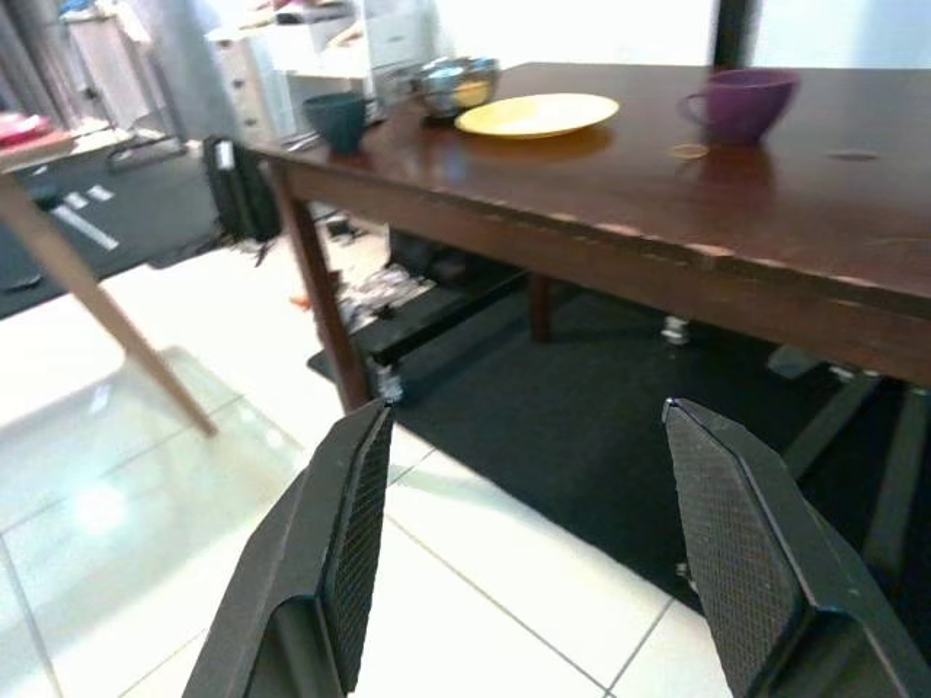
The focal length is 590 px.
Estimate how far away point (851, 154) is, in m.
0.534
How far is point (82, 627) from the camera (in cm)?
92.6
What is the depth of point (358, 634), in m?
0.079
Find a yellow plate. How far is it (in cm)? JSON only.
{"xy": [541, 115], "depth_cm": 80.1}
